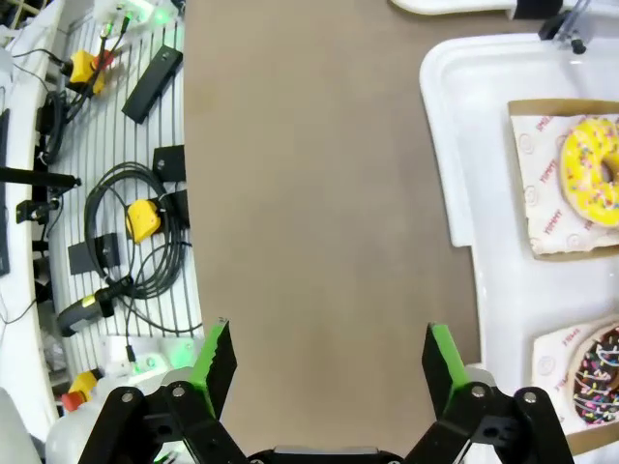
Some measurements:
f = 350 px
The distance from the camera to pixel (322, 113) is 31.8 centimetres.
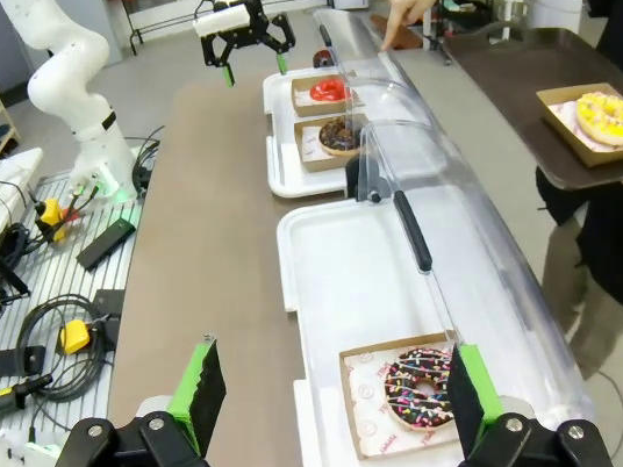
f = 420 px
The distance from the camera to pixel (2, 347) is 72.1 centimetres.
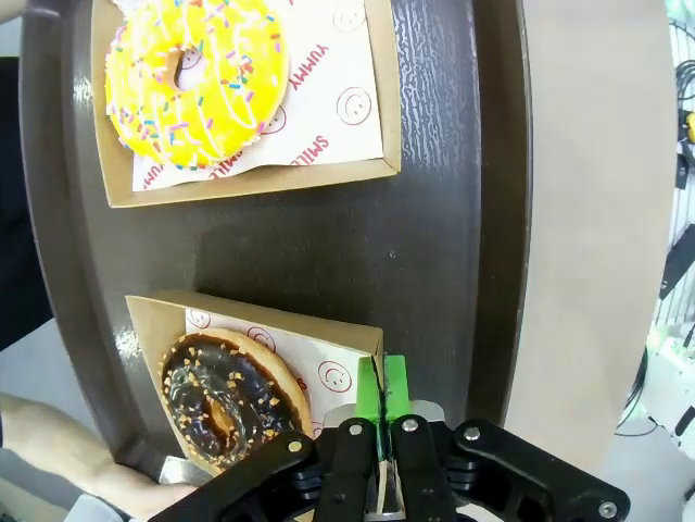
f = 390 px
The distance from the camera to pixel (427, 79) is 18.5 centimetres.
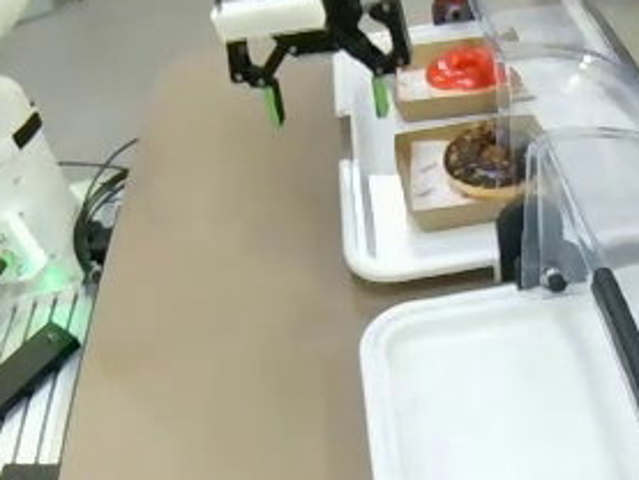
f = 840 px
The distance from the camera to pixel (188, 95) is 106.0 centimetres.
